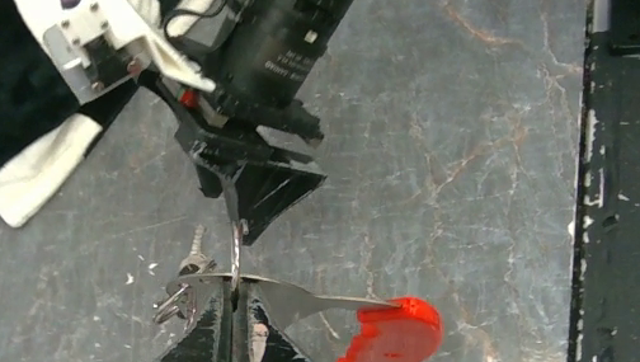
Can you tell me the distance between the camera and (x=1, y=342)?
1.572ft

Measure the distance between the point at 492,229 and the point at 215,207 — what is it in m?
0.233

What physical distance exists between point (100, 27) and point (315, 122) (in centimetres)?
13.5

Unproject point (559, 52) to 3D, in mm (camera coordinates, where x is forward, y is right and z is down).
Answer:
(485, 191, -102)

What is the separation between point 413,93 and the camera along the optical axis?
19.85 inches

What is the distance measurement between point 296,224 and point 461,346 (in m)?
0.162

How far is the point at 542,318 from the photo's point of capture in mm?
376

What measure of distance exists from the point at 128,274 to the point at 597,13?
456mm

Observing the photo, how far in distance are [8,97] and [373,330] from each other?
50.7cm

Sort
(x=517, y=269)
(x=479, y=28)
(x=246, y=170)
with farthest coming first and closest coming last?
(x=479, y=28) → (x=517, y=269) → (x=246, y=170)

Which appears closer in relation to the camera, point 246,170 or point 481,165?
point 246,170

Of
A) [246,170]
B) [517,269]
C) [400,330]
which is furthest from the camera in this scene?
[517,269]

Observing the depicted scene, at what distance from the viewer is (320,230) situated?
17.89 inches

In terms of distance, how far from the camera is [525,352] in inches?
14.45

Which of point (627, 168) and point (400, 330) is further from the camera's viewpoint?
point (627, 168)

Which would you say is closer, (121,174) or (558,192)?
(558,192)

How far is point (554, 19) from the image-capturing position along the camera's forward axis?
505mm

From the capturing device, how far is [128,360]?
43.5 centimetres

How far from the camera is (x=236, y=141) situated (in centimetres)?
28.5

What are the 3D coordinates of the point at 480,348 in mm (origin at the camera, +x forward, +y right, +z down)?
(375, 105, 112)

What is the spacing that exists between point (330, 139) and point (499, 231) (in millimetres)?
165

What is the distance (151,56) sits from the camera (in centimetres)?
25.9

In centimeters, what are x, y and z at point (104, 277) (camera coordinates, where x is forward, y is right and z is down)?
(48.7, -20.2, 9.0)
